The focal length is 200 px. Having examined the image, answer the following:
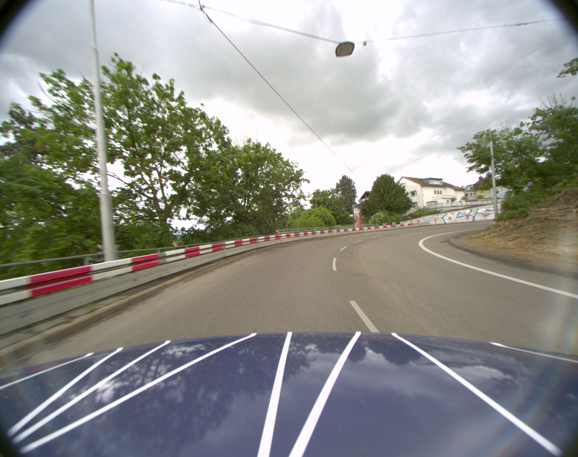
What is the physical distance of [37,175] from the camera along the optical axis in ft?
19.1

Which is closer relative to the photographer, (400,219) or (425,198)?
(400,219)

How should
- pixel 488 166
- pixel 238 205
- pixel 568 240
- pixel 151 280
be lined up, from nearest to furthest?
pixel 151 280 → pixel 568 240 → pixel 238 205 → pixel 488 166

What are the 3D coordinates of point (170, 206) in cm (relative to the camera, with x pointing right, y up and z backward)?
(-731, 149, -1239)

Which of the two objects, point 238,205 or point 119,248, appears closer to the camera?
point 119,248

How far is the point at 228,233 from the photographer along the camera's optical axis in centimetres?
1474

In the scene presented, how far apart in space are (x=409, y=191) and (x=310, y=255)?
159 feet

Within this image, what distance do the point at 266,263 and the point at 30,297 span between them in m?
7.08

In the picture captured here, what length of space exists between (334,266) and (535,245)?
10.0 m

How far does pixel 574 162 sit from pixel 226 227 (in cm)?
3133

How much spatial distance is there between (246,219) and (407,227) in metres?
30.6

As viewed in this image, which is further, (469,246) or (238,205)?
(238,205)

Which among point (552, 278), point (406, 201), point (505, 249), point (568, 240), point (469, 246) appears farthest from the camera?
point (406, 201)

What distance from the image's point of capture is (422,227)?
37129 mm

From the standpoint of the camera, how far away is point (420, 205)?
4749cm

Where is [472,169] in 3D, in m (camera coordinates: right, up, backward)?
(19.10, 6.43, -21.29)

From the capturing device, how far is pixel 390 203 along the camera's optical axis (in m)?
43.2

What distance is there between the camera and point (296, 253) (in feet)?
41.4

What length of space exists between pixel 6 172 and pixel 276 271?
29.2ft

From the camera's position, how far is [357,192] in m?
70.4

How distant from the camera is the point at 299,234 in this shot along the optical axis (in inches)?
823

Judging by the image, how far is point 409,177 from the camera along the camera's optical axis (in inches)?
2013

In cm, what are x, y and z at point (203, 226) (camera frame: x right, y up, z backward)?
(-552, 28, -1290)
